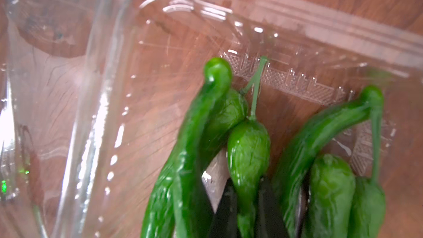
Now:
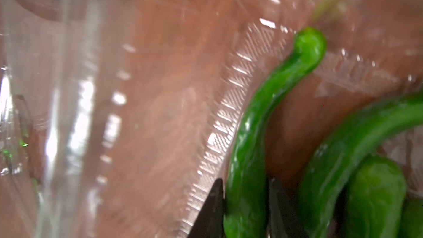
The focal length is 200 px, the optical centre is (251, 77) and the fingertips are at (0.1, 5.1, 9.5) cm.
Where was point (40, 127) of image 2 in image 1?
[45, 157]
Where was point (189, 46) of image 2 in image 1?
[173, 72]
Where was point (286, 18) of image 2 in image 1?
[247, 47]
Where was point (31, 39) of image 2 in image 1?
[33, 71]
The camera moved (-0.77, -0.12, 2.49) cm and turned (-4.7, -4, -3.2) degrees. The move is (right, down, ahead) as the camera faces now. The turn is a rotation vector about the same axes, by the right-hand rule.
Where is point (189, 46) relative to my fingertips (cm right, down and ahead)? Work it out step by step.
Match in image 1: (173, 72)
Lens distortion: small
Corrected for the turn = (173, 72) rotated by (4.7, 4, 3.2) degrees = (189, 52)
Disparity in y = 52 - 46 = 6 px, too small to triangulate
Depth by eye ≈ 9.2 cm
Right of the camera = (x - centre x) * depth / focal length = (189 - 251) * 9.2 / 200 = -2.9 cm
Down from the camera = (y - centre y) * depth / focal length = (46 - 77) * 9.2 / 200 = -1.4 cm
Offset = (right, down, depth) - fingertips = (-2.9, -1.4, 9.2) - (0.1, 5.1, 9.5) = (-3.0, -6.5, -0.3) cm
If I closed now, would that point be between the fingertips? no
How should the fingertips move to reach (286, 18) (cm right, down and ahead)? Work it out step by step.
Match in image 1: (247, 47)
Lens distortion: small
Corrected for the turn = (247, 47) rotated by (4.7, 4, 3.2) degrees = (263, 30)
Disparity in x = 263 - 286 = -23 px
Pixels from centre = 263 - 251 = 12 px
Depth = (focal length * move right - pixels from centre * move ahead) / disparity = (200 * (-0.77) - 12 * 2.49) / (-23) = (-154 - 29.88) / (-23) = -183.88 / (-23) = 8.0 cm
Right of the camera ≈ 1.4 cm
Down from the camera ≈ -2.2 cm
Offset = (right, down, depth) - fingertips = (1.4, -2.2, 8.0) - (0.1, 5.1, 9.5) = (1.3, -7.3, -1.5) cm
If I closed now, would that point be between the fingertips? no
